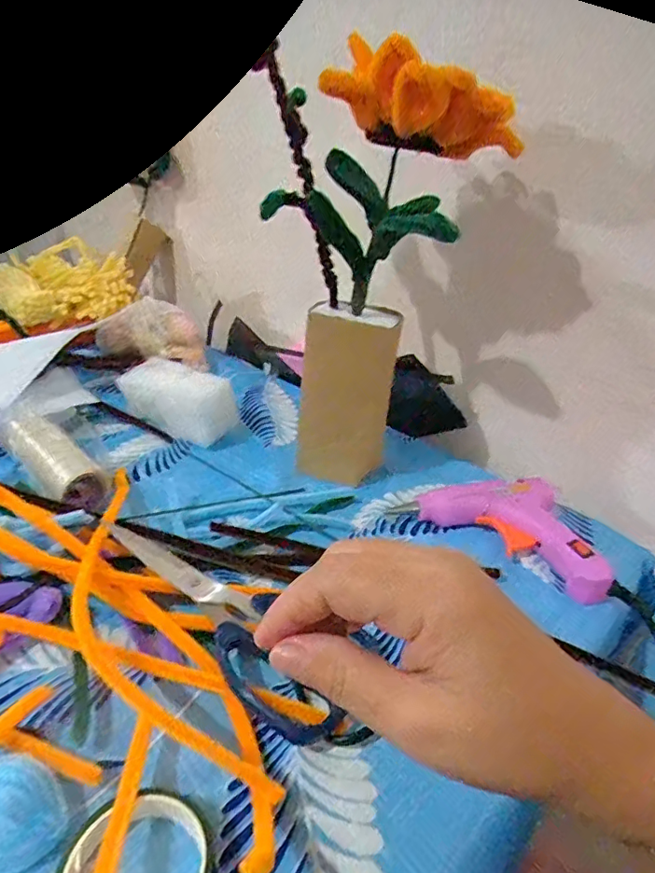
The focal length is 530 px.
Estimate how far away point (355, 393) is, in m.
0.390
